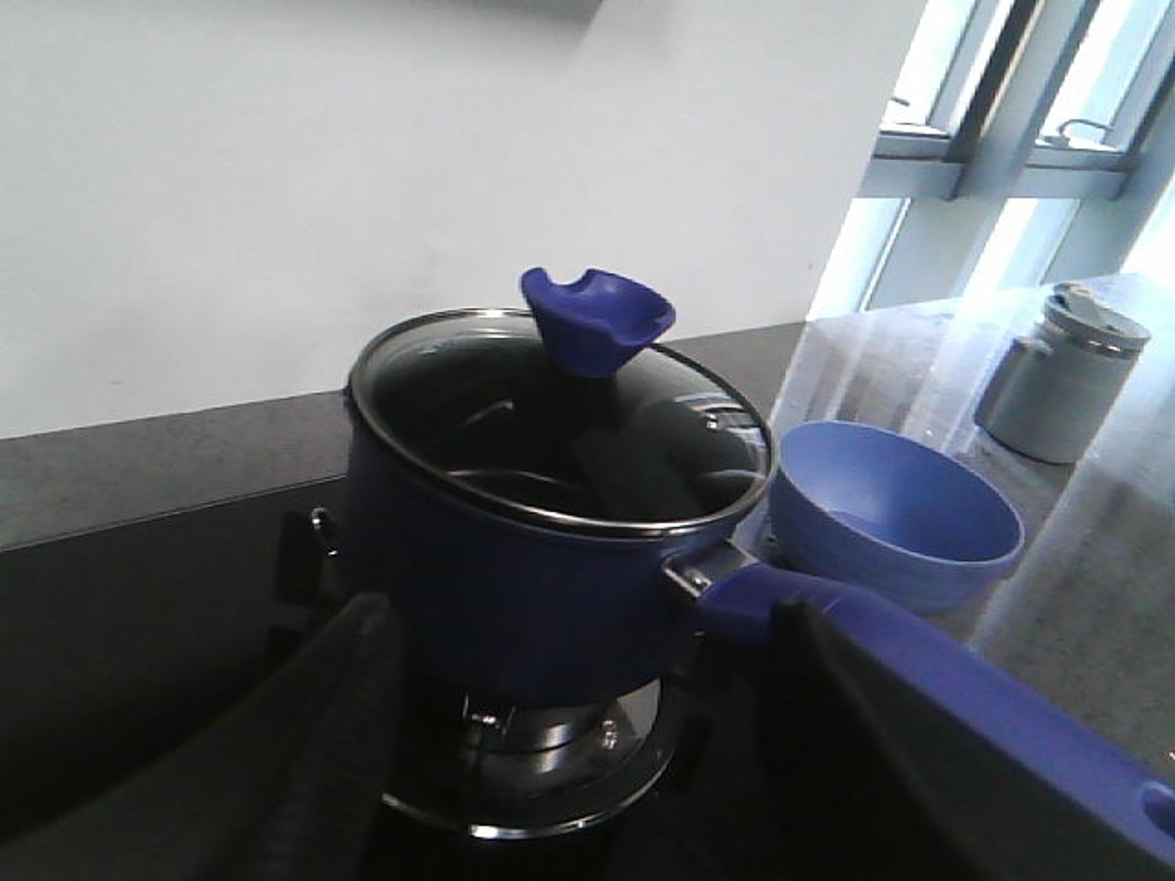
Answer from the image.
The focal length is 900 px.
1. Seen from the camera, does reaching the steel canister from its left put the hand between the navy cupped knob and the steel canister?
Yes.
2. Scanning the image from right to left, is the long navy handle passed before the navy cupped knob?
Yes.
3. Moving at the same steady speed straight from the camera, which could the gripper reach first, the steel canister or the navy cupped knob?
The navy cupped knob.
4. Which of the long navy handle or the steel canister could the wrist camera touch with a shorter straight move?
The long navy handle.
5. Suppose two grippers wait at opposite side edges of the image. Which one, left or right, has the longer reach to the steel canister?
Left.
